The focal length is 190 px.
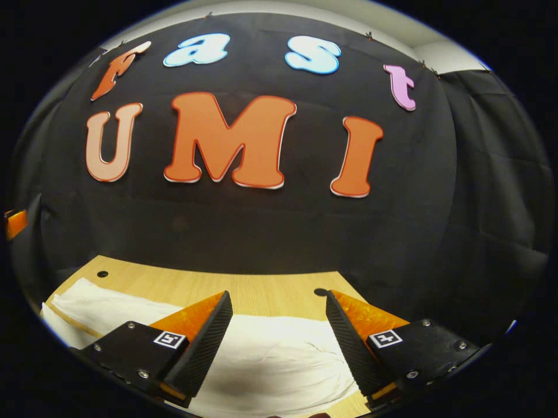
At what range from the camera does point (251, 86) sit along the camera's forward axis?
395 mm

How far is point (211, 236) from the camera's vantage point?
1.824ft

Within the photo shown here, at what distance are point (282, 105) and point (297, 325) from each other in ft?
2.16

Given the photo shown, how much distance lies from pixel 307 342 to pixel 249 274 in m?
0.38

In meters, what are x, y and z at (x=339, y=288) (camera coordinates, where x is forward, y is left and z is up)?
(0.612, -0.227, -0.333)

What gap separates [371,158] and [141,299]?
0.89 meters

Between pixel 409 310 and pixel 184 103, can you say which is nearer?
pixel 184 103

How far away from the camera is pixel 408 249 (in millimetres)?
683

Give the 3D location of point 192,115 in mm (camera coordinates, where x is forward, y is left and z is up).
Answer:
(393, 225, 278)

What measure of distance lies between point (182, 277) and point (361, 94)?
0.93 meters

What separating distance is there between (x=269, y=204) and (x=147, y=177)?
381 mm

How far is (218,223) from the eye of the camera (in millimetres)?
540

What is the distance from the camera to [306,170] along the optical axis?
1.671ft

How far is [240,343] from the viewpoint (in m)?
0.32

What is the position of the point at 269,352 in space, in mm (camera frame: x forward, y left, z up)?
(299, 21, -364)

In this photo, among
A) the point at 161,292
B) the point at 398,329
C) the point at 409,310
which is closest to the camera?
the point at 398,329

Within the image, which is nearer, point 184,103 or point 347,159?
point 184,103

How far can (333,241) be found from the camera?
0.64 metres

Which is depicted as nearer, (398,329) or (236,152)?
(398,329)

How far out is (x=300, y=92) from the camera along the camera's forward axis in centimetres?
42.0

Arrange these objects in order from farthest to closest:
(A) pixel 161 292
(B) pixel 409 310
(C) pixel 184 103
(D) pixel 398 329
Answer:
(B) pixel 409 310 → (A) pixel 161 292 → (C) pixel 184 103 → (D) pixel 398 329

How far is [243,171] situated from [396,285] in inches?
34.41

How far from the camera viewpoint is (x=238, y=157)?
46.4 centimetres
